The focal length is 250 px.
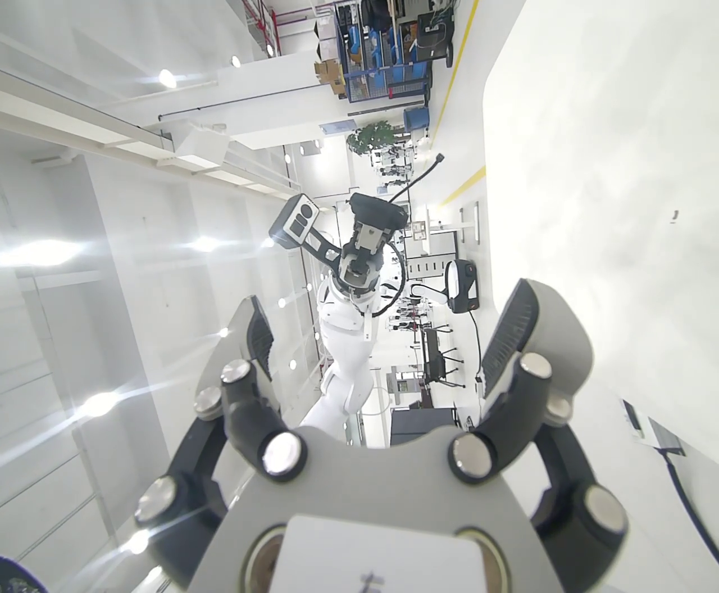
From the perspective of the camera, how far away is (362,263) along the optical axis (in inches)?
10.52

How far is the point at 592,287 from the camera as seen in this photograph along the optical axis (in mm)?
329

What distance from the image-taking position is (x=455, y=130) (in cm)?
320.6

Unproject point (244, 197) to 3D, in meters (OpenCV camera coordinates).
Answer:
(-3.118, -1.822, 5.676)

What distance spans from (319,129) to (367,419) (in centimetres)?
644.1

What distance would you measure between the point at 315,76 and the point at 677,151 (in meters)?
5.185

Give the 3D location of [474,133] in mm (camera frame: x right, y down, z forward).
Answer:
(969, -1488, 2586)

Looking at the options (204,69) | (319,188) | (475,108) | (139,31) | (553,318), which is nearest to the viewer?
(553,318)

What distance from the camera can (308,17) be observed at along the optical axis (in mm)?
5452

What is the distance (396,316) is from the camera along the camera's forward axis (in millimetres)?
6121

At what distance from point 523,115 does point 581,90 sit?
152mm

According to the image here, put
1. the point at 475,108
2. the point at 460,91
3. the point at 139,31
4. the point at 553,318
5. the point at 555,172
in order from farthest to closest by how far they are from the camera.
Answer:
the point at 139,31 → the point at 460,91 → the point at 475,108 → the point at 555,172 → the point at 553,318

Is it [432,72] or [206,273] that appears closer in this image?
[432,72]

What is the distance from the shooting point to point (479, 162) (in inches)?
99.33

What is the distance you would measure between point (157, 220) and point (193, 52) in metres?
3.086

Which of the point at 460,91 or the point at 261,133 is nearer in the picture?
the point at 460,91

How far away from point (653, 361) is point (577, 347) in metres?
0.291

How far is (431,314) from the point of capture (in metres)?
5.774

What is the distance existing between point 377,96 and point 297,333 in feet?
18.770

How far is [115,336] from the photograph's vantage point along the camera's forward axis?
3.375m

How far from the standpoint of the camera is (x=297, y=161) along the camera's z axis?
6.919 meters

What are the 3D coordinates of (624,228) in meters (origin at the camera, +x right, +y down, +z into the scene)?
(0.268, -0.054, 0.275)

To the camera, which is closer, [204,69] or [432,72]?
[432,72]
